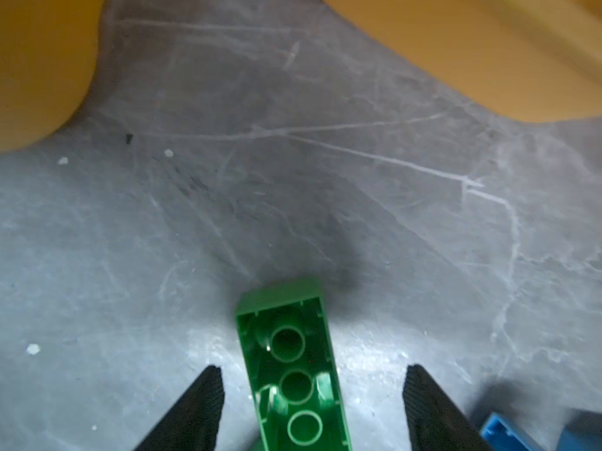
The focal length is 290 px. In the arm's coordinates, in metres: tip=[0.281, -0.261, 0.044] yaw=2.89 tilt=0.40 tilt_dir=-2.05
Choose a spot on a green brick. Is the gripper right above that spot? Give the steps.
Green brick: pixel (295, 382)
Where the gripper would land: (311, 357)
Gap right in the picture: about -0.006 m
Gap up in the picture: about -0.010 m
Picture right, in the arm's axes = (cos(yaw), sin(yaw)) = (cos(2.89), sin(2.89)) = (-0.969, 0.249)
Picture up, in the arm's axes = (-sin(yaw), cos(yaw)) = (-0.249, -0.969)
Move = gap right * picture right + gap up * picture up = -0.006 * (-0.969, 0.249) + (-0.010) * (-0.249, -0.969) = (0.008, 0.008) m
Goal = tip + move = (0.281, -0.261) + (0.008, 0.008) = (0.289, -0.253) m
Distance to move = sqrt(0.008^2 + 0.008^2) = 0.011 m
Lined up (within 0.02 m)? 0.011 < 0.02, so yes
